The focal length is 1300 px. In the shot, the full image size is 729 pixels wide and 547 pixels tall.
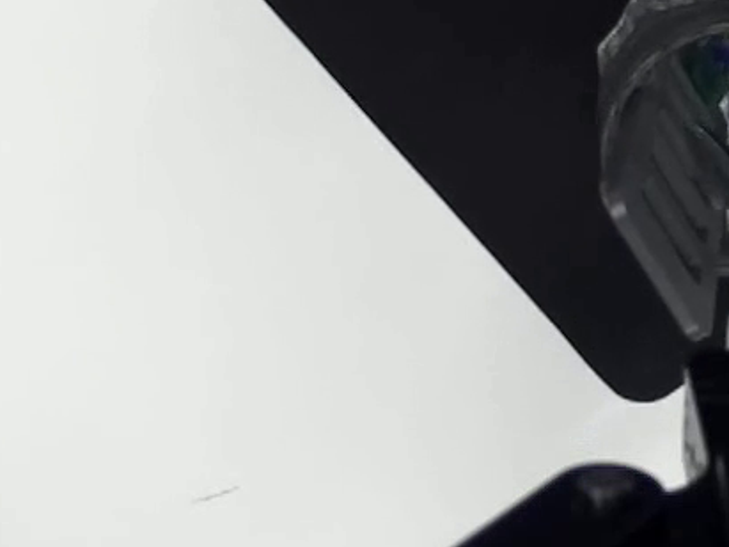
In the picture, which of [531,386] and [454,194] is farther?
[531,386]

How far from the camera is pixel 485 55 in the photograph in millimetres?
491

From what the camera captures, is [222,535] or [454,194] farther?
[222,535]

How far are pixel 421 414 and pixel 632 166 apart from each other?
0.774 feet

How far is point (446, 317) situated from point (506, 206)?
0.06 meters

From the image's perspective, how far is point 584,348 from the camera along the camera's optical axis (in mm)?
537

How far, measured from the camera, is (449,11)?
0.48 meters

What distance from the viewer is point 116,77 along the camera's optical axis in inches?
20.09

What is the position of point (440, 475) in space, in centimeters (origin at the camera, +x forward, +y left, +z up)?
(56.8, -3.4, -8.8)

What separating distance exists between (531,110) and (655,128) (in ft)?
0.48

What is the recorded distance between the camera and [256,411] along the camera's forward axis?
0.56 metres

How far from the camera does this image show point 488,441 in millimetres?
559

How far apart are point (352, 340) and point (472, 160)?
0.307 feet

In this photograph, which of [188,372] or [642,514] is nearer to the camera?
[642,514]

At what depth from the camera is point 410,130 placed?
506 mm

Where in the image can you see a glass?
[650,59]

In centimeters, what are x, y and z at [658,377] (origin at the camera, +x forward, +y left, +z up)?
(53.9, -12.6, -4.5)

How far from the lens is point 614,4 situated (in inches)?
18.79
